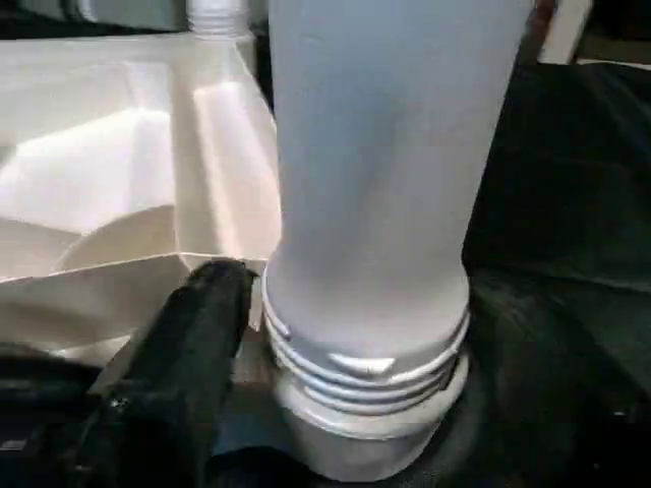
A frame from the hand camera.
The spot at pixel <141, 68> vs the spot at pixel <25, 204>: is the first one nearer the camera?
No
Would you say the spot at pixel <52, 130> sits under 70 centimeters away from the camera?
Yes
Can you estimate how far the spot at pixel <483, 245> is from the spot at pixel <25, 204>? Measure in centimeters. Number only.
28.0
